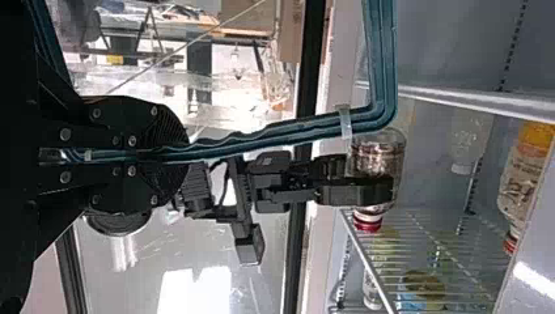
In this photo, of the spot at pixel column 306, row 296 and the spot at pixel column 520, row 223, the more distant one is the spot at pixel column 306, row 296.
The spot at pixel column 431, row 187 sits 26.4 in from the camera.
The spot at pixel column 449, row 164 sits 25.8 in from the camera.
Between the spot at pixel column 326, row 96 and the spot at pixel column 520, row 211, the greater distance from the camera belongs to the spot at pixel column 326, row 96.
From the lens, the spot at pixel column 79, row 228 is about 26.1 in away.
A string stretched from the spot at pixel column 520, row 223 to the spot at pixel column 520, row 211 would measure 0.5 in.
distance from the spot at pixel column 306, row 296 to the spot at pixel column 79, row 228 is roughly 22.9 in
